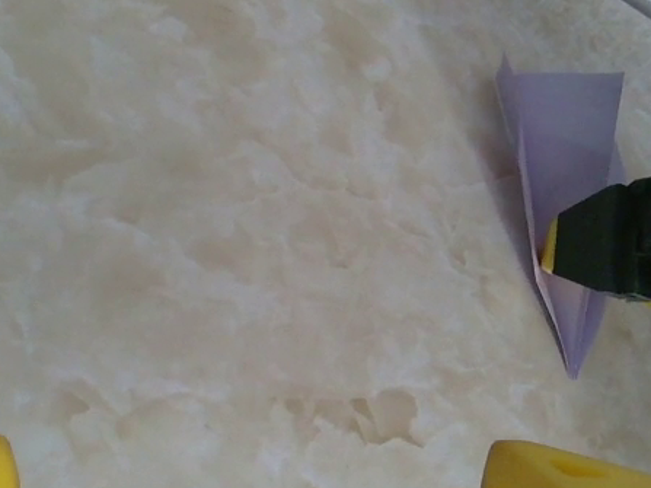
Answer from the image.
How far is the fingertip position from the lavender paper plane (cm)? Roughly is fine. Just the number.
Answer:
41
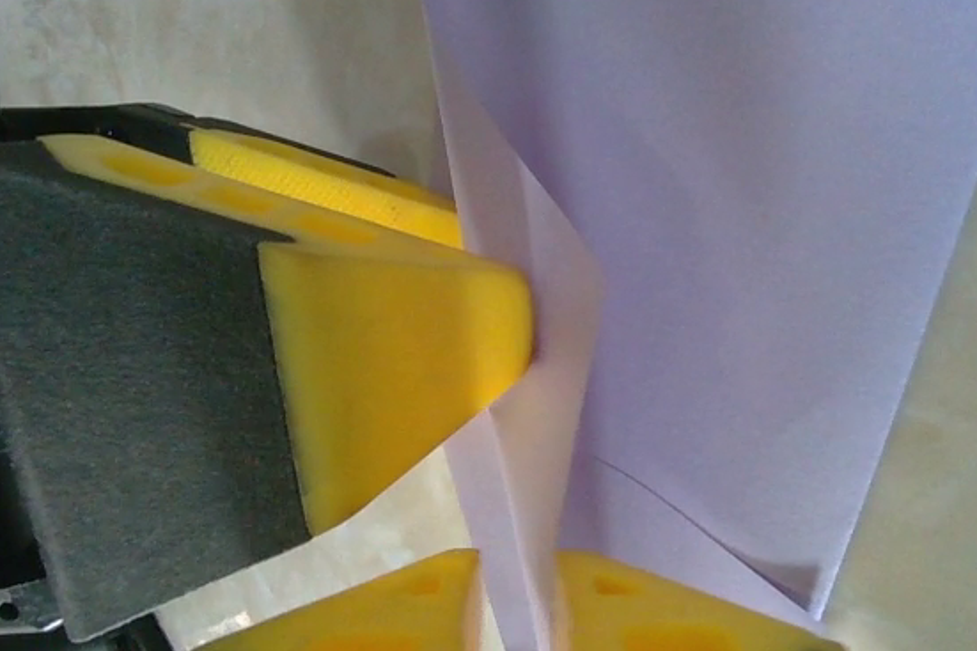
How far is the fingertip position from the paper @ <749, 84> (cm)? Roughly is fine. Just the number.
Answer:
7
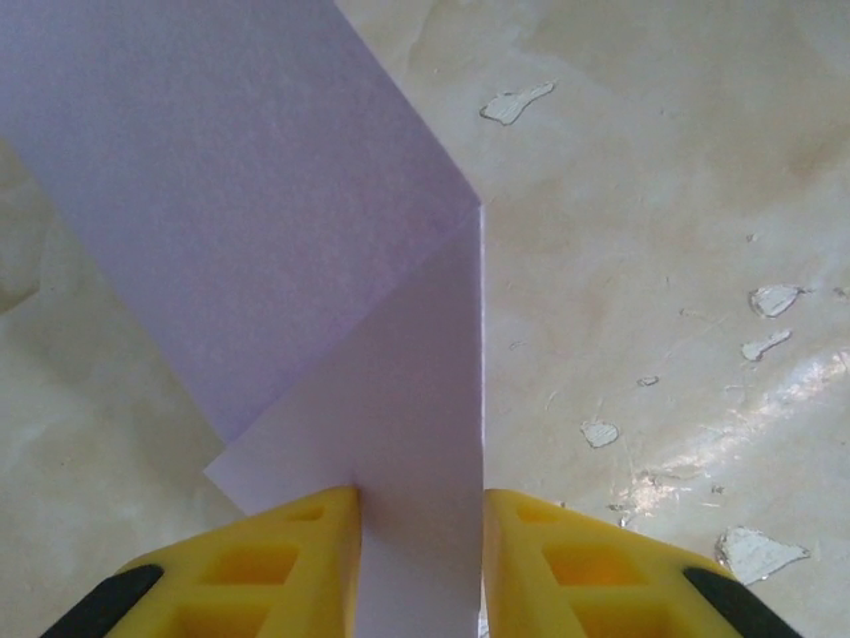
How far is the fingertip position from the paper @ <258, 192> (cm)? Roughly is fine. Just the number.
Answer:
8
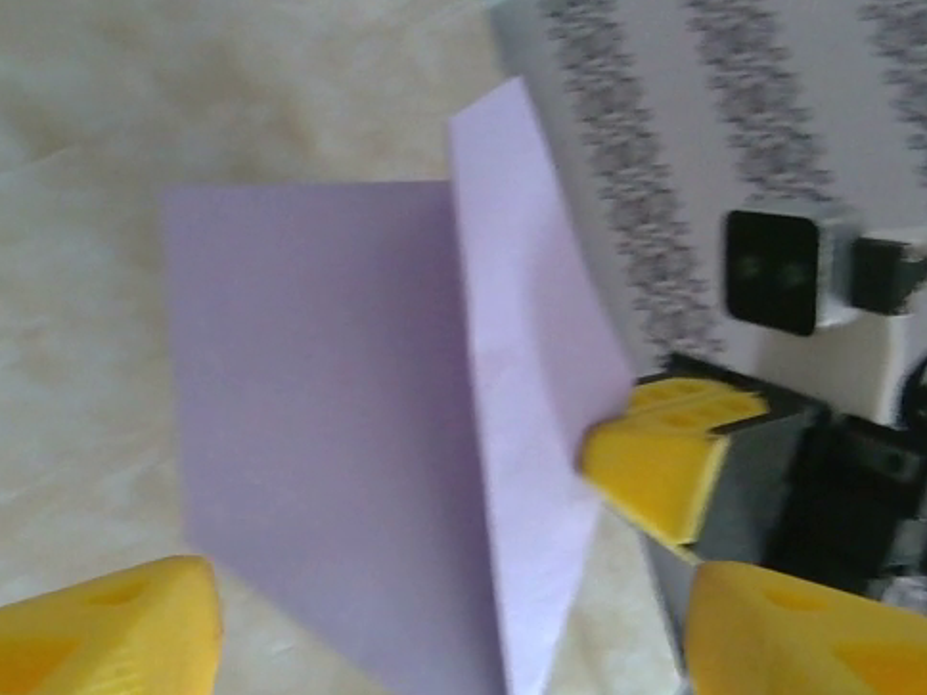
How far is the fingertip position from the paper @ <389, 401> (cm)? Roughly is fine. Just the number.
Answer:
13
